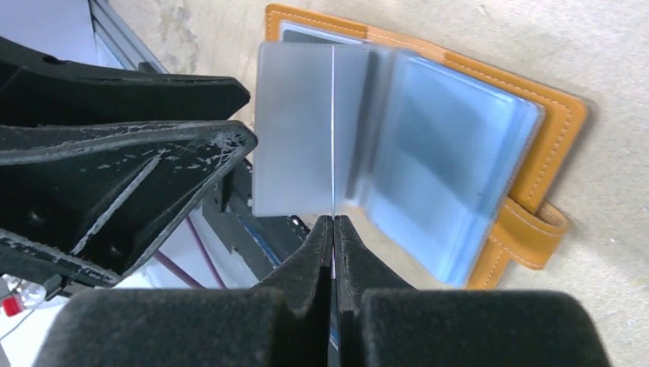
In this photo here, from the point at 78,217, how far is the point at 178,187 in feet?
0.12

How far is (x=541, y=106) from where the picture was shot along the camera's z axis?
0.13 metres

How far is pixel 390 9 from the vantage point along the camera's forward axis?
172 mm

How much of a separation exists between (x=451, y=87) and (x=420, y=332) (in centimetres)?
13.5

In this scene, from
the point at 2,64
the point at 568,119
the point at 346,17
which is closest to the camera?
the point at 568,119

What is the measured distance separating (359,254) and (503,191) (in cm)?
7.4

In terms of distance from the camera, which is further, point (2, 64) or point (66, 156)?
point (2, 64)

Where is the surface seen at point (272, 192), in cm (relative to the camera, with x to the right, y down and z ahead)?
(-2.5, 0.4, 18.2)

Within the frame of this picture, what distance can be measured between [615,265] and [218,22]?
292 mm

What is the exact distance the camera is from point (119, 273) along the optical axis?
15.5 cm

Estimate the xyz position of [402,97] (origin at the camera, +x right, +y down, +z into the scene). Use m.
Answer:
(0.036, -0.039, 0.172)

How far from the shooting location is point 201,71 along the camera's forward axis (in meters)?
0.34

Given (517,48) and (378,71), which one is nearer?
(517,48)

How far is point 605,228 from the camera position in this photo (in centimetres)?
13.1

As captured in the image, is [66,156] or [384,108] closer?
[66,156]

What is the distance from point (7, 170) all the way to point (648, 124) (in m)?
0.21

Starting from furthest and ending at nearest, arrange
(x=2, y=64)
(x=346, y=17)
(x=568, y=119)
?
1. (x=346, y=17)
2. (x=2, y=64)
3. (x=568, y=119)

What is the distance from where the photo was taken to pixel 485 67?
5.58 inches

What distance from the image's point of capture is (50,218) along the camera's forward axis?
5.51 inches

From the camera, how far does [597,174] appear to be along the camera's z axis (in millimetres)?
128

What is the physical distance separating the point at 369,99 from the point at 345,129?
1.8cm

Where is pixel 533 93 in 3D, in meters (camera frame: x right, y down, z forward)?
(0.074, -0.032, 0.131)

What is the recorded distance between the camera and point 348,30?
7.31 inches
